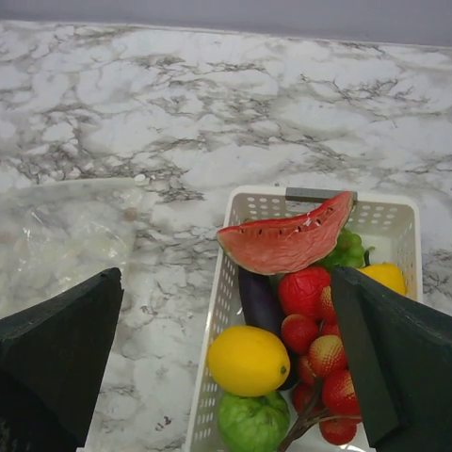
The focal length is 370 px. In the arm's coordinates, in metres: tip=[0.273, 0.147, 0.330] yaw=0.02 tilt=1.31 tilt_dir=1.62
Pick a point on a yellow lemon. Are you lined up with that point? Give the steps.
Yellow lemon: at (249, 360)
Going straight down, the gripper lands at: (266, 347)
Offset right in the picture ≈ -0.016 m
Offset up in the picture ≈ -0.011 m
Picture right, in the arm's axes = (cos(yaw), sin(yaw)) = (cos(0.02), sin(0.02)) = (1.000, 0.020)
Picture up, in the arm's axes = (-sin(yaw), cos(yaw)) = (-0.020, 1.000)
Move = offset right × picture right + offset up × picture up = -0.016 × (1.000, 0.020) + (-0.011) × (-0.020, 1.000) = (-0.016, -0.011) m
Target = tip + move = (0.273, 0.147) + (-0.016, -0.011) = (0.257, 0.136) m
Length of the move = √((-0.016)² + (-0.011)²) = 0.019 m
Lined up (within 0.02 m)? 0.019 < 0.02, so yes
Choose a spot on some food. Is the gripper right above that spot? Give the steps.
Food: at (278, 245)
Going straight down, the gripper lands at: (266, 347)
Offset right in the picture ≈ 0.015 m
Offset up in the picture ≈ 0.108 m
Picture right, in the arm's axes = (cos(yaw), sin(yaw)) = (cos(0.02), sin(0.02)) = (1.000, 0.020)
Picture up, in the arm's axes = (-sin(yaw), cos(yaw)) = (-0.020, 1.000)
Move = offset right × picture right + offset up × picture up = 0.015 × (1.000, 0.020) + 0.108 × (-0.020, 1.000) = (0.013, 0.108) m
Target = tip + move = (0.273, 0.147) + (0.013, 0.108) = (0.286, 0.255) m
Length of the move = √(0.013² + 0.108²) = 0.109 m
Lined up (within 0.02 m)? 0.109 ≥ 0.02, so no
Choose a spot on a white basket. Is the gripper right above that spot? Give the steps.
White basket: at (384, 218)
Going straight down, the gripper lands at: (266, 347)
Offset right in the picture ≈ 0.141 m
Offset up in the picture ≈ 0.148 m
Picture right, in the arm's axes = (cos(yaw), sin(yaw)) = (cos(0.02), sin(0.02)) = (1.000, 0.020)
Picture up, in the arm's axes = (-sin(yaw), cos(yaw)) = (-0.020, 1.000)
Move = offset right × picture right + offset up × picture up = 0.141 × (1.000, 0.020) + 0.148 × (-0.020, 1.000) = (0.138, 0.151) m
Target = tip + move = (0.273, 0.147) + (0.138, 0.151) = (0.411, 0.298) m
Length of the move = √(0.138² + 0.151²) = 0.205 m
Lined up (within 0.02 m)? 0.205 ≥ 0.02, so no
